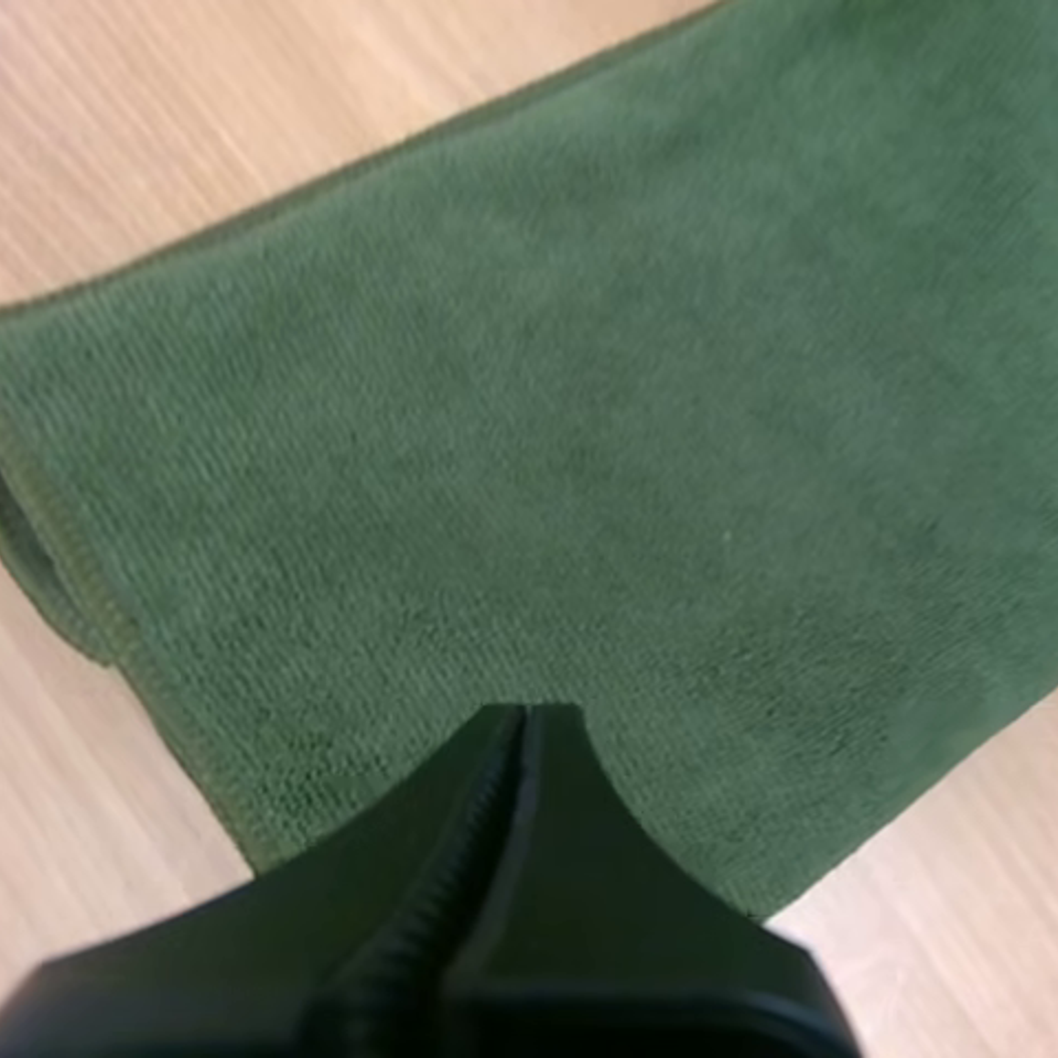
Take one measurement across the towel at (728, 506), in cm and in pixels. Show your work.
Real span ≈ 19.4 cm
Endpoints: (554, 80), (865, 839)
Span in pixels = sqrt((865 - 554)^2 + (839 - 80)^2) = 820 px
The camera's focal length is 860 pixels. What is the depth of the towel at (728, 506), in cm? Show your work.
Depth = focal length * real span / span in pixels = 860 * 19.4 / 820 = 20.3 cm
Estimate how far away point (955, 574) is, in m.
0.201
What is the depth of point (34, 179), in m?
0.192
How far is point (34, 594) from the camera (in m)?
0.171
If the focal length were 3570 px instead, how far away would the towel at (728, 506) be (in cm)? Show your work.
Depth = focal length * real span / span in pixels = 3570 * 19.4 / 820 = 84.5 cm
